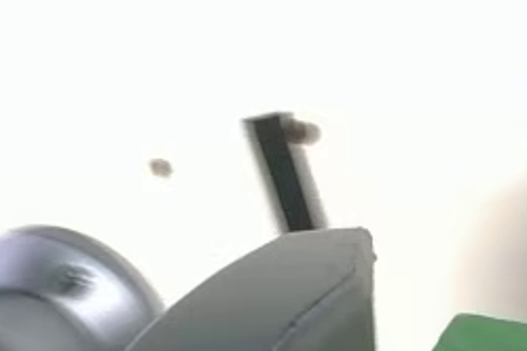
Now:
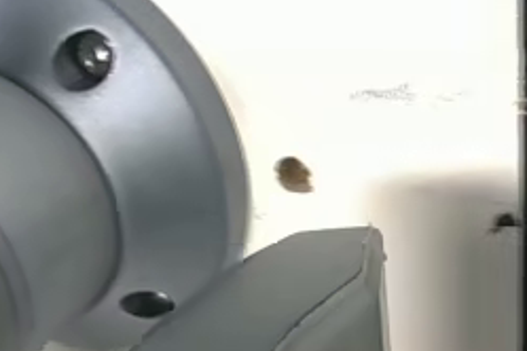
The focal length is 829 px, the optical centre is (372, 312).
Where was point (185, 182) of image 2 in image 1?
[135, 333]
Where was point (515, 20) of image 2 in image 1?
[273, 226]
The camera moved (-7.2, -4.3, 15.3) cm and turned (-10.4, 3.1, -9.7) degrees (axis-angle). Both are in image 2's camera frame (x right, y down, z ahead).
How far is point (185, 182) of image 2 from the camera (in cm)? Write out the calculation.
Match in image 1: (135, 333)
Lens distortion: small
Without the rotation = (135, 333) rotated by (10.4, -3.1, 9.7) degrees = (94, 135)
Shift in x = 94 - 185 = -91 px
Pixels from centre = 94 - 372 = -278 px
Depth = (focal length × move right - pixels from centre × move ahead) / shift = (829 × (-7.2) - (-278) × 15.3) / (-91) = (-5968.8 - (-4253.4)) / (-91) = -1715.4 / (-91) = 18.9 cm
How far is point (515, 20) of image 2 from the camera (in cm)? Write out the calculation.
Match in image 1: (273, 226)
Lens distortion: small
Without the rotation = (273, 226) rotated by (10.4, -3.1, 9.7) degrees = (252, 48)
Shift in x = 252 - 515 = -263 px
Pixels from centre = 252 - 372 = -120 px
Depth = (focal length × move right - pixels from centre × move ahead) / shift = (829 × (-7.2) - (-120) × 15.3) / (-263) = (-5968.8 - (-1836)) / (-263) = -4132.8 / (-263) = 15.7 cm
